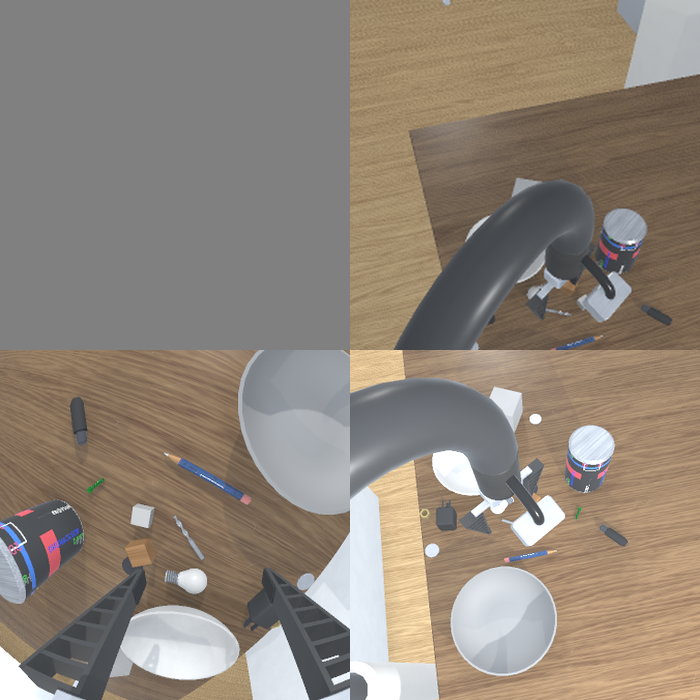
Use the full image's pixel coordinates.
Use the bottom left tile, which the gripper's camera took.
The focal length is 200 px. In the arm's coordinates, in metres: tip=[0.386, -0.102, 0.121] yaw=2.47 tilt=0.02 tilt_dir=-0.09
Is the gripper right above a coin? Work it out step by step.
Coin: pixel (127, 566)
Going straight down, the gripper lands at: (204, 531)
Gap right in the image ~ -0.089 m
Gap up in the image ~ -0.044 m
Image right, in the arm's axes = (cos(yaw), sin(yaw)) = (cos(2.47), sin(2.47)) = (-0.783, 0.622)
Image up, in the arm's axes = (-sin(yaw), cos(yaw)) = (-0.622, -0.783)
Move = gap right * image right + gap up * image up = -0.089 * (-0.783, 0.622) + (-0.044) * (-0.622, -0.783) = (0.097, -0.021) m
Goal = tip + move = (0.386, -0.102) + (0.097, -0.021) = (0.483, -0.123) m
Length of the move = sqrt(0.097**2 + (-0.021)**2) = 0.099 m
Lined up (within 0.02 m)? 0.099 >= 0.02, so no
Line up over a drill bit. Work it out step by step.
Drill bit: pixel (190, 540)
Going straight down, the gripper lands at: (204, 531)
Gap right in the image ~ -0.015 m
Gap up in the image ~ -0.008 m
Image right, in the arm's axes = (cos(yaw), sin(yaw)) = (cos(2.47), sin(2.47)) = (-0.783, 0.622)
Image up, in the arm's axes = (-sin(yaw), cos(yaw)) = (-0.622, -0.783)
Move = gap right * image right + gap up * image up = -0.015 * (-0.783, 0.622) + (-0.008) * (-0.622, -0.783) = (0.017, -0.003) m
Goal = tip + move = (0.386, -0.102) + (0.017, -0.003) = (0.403, -0.105) m
Length of the move = sqrt(0.017**2 + (-0.003)**2) = 0.017 m
Lined up before the move (within 0.02 m)? 0.017 < 0.02, so yes
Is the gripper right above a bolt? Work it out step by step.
Bolt: pixel (94, 486)
Going straight down, the gripper lands at: (204, 531)
Gap right in the image ~ -0.114 m
Gap up in the image ~ 0.051 m
Image right, in the arm's axes = (cos(yaw), sin(yaw)) = (cos(2.47), sin(2.47)) = (-0.783, 0.622)
Image up, in the arm's axes = (-sin(yaw), cos(yaw)) = (-0.622, -0.783)
Move = gap right * image right + gap up * image up = -0.114 * (-0.783, 0.622) + 0.051 * (-0.622, -0.783) = (0.058, -0.111) m
Goal = tip + move = (0.386, -0.102) + (0.058, -0.111) = (0.444, -0.213) m
Length of the move = sqrt(0.058**2 + (-0.111)**2) = 0.125 m
Lined up (within 0.02 m)? 0.125 >= 0.02, so no
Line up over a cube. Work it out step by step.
Cube: pixel (141, 552)
Going straight down, the gripper lands at: (204, 531)
Gap right in the image ~ -0.061 m
Gap up in the image ~ -0.014 m
Image right, in the arm's axes = (cos(yaw), sin(yaw)) = (cos(2.47), sin(2.47)) = (-0.783, 0.622)
Image up, in the arm's axes = (-sin(yaw), cos(yaw)) = (-0.622, -0.783)
Move = gap right * image right + gap up * image up = -0.061 * (-0.783, 0.622) + (-0.014) * (-0.622, -0.783) = (0.056, -0.027) m
Goal = tip + move = (0.386, -0.102) + (0.056, -0.027) = (0.442, -0.129) m
Length of the move = sqrt(0.056**2 + (-0.027)**2) = 0.062 m
Lined up before the move (within 0.02 m)? 0.062 >= 0.02, so no
